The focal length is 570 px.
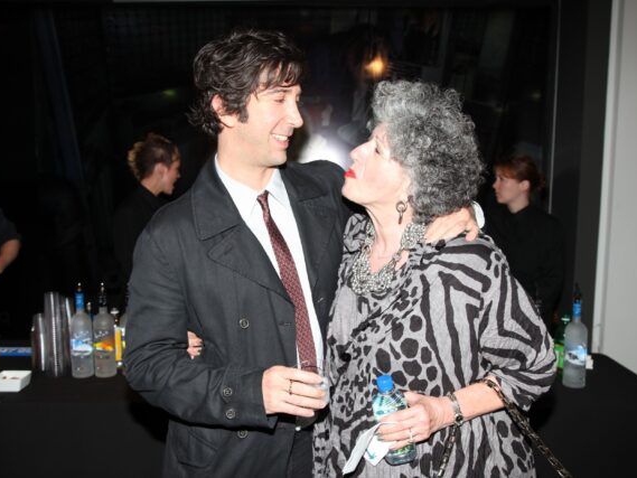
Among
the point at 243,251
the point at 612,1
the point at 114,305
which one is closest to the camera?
the point at 243,251

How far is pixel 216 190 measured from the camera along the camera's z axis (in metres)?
1.67

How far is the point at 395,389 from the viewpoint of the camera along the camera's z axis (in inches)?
59.2

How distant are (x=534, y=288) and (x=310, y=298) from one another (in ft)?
8.19

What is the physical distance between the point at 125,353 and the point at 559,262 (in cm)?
298

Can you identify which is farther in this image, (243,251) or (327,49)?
(327,49)

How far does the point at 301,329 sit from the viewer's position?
5.42ft

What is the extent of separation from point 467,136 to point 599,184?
2.57m

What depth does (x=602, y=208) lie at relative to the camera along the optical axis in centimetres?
374

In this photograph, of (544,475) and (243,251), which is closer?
(243,251)

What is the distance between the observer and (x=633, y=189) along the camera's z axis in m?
3.66

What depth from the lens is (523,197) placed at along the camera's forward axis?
3778mm

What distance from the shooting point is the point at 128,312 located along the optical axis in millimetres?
1562

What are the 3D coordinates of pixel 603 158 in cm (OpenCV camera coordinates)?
(187, -53, 371)

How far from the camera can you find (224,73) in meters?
1.70

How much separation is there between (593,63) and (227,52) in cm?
289

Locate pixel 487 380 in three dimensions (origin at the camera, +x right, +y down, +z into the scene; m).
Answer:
(0.44, 0.37, 1.50)

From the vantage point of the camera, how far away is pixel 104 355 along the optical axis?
2.73m

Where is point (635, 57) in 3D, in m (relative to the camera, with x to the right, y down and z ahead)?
(2.00, -1.15, 3.59)

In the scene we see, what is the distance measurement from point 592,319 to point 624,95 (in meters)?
1.48

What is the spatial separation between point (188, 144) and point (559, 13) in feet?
9.26

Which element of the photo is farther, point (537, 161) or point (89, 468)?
point (537, 161)

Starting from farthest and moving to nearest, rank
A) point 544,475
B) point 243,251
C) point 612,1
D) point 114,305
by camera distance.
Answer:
point 114,305, point 612,1, point 544,475, point 243,251
